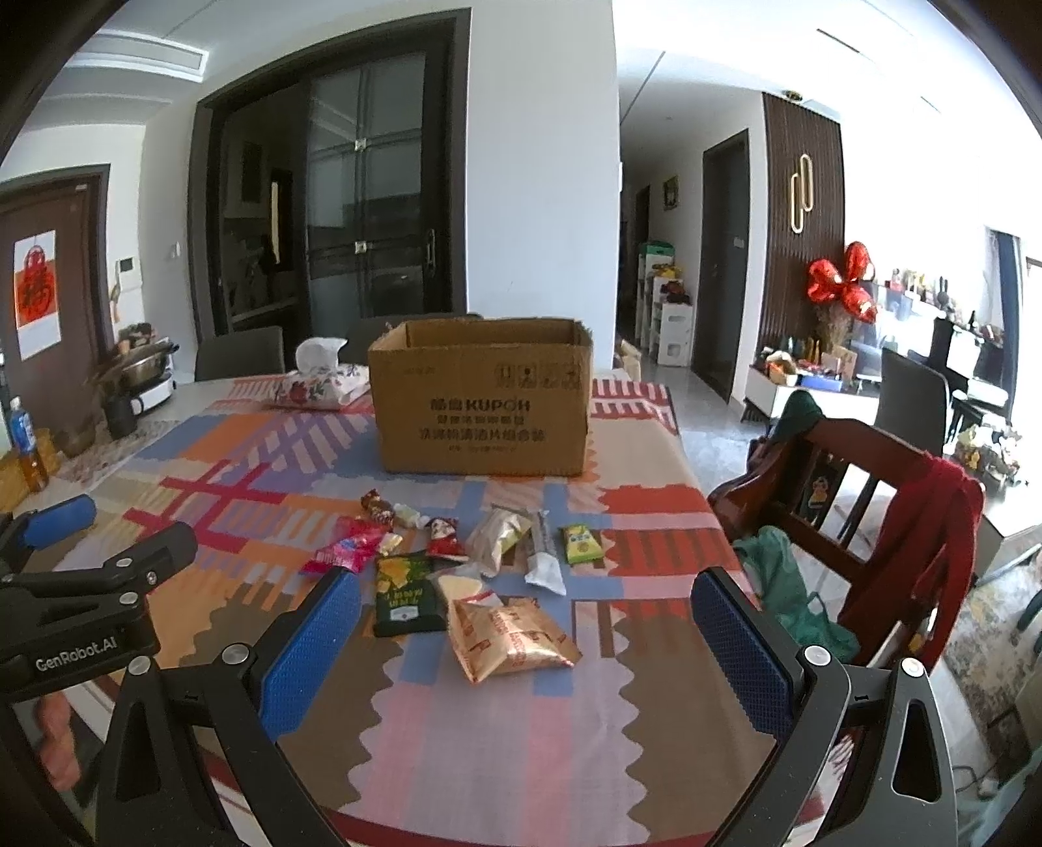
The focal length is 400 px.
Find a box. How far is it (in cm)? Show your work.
Position in the image: (482, 417)
Edge pixels: (371, 393), (590, 398)
Span in pixels = √((590 - 371)² + (398 - 393)²) = 219 px
True span ≈ 23.0 cm
Distance from the camera = focal length · true span / span in pixels = 400 · 23.0 / 219 = 42.0 cm
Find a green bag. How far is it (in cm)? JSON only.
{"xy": [404, 600], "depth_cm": 27.1}
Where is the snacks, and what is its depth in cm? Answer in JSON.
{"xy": [456, 574], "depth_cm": 29.5}
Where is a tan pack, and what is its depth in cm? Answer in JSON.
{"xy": [508, 639], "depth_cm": 21.8}
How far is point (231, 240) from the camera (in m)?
2.055
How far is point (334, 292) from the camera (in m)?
1.622
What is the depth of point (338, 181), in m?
1.369
